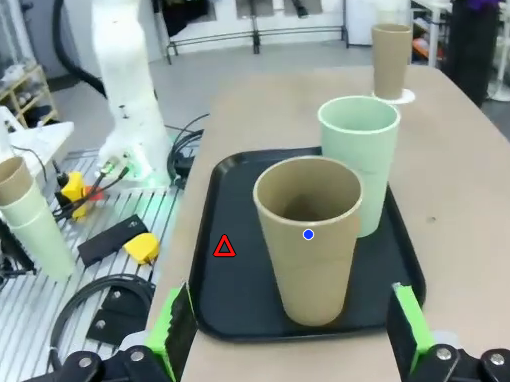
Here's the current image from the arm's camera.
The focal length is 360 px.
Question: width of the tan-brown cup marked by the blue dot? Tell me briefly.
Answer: 7.3 centimeters or so.

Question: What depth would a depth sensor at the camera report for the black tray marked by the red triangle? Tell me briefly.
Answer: It's roughly 45.2 centimeters from the lens.

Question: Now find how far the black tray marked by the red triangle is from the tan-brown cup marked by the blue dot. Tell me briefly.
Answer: Straight line: 22.3 centimeters.

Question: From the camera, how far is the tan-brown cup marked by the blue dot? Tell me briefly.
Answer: 25.2 centimeters from the camera.

